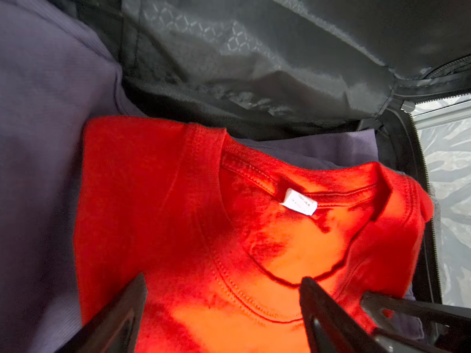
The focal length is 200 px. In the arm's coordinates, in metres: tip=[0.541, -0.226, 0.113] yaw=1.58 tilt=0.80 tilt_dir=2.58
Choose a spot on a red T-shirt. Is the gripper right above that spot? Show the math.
Red T-shirt: at (185, 214)
Where the gripper would land: (206, 281)
Offset right in the picture ~ -0.012 m
Offset up in the picture ~ 0.033 m
Picture right, in the arm's axes = (cos(yaw), sin(yaw)) = (cos(1.58), sin(1.58)) = (-0.009, 1.000)
Picture up, in the arm's axes = (-sin(yaw), cos(yaw)) = (-1.000, -0.009)
Move = offset right * picture right + offset up * picture up = -0.012 * (-0.009, 1.000) + 0.033 * (-1.000, -0.009) = (-0.033, -0.012) m
New position = tip + move = (0.541, -0.226) + (-0.033, -0.012) = (0.508, -0.238) m
Distance to move = sqrt((-0.033)**2 + (-0.012)**2) = 0.035 m
Lined up (within 0.02 m)? 0.035 >= 0.02, so no
